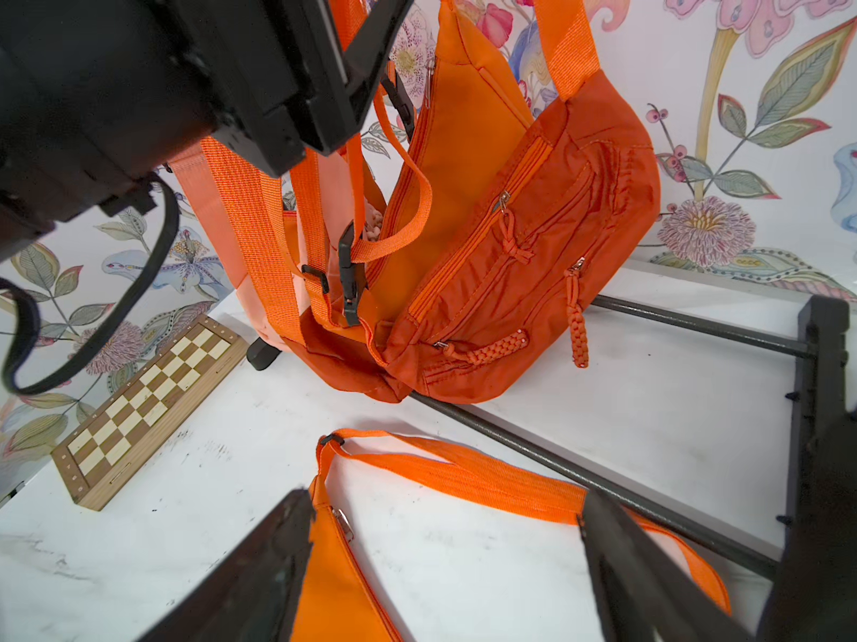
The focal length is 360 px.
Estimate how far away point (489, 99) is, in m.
0.292
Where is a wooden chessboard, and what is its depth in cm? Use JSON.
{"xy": [115, 440], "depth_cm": 45.5}
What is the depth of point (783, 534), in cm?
26.2
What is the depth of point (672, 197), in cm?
41.4
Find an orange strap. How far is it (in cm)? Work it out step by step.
Pixel: (565, 36)
Opposite edges: (543, 52), (592, 38)
Apparent size = sqrt((592 - 543)**2 + (52 - 38)**2) = 51 px
Actual size ~ 3.0 cm
Depth = focal length * actual size / apparent size = 360 * 3.0 / 51 = 21.2 cm
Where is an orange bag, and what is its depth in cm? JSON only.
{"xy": [519, 212], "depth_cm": 32.1}
